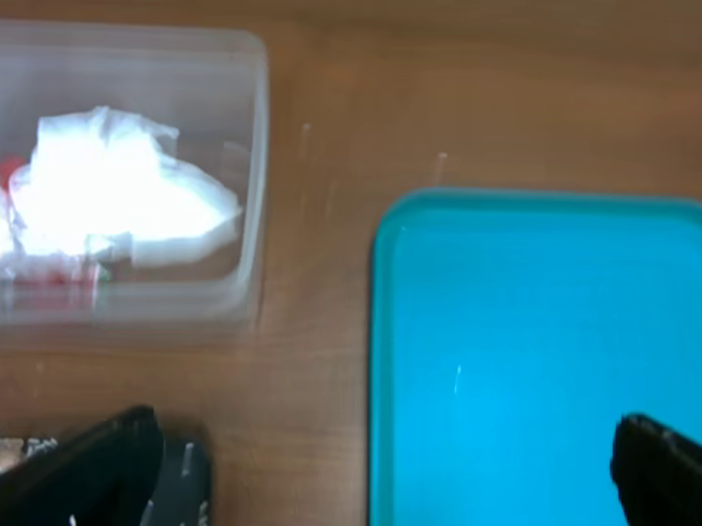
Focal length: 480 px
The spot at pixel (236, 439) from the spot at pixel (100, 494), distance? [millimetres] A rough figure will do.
~253 mm
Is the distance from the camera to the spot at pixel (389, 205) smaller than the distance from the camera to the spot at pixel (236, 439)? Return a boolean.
False
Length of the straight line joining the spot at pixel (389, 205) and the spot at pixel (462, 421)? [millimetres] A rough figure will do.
~176 mm
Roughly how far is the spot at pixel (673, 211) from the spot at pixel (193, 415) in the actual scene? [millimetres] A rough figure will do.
~405 mm
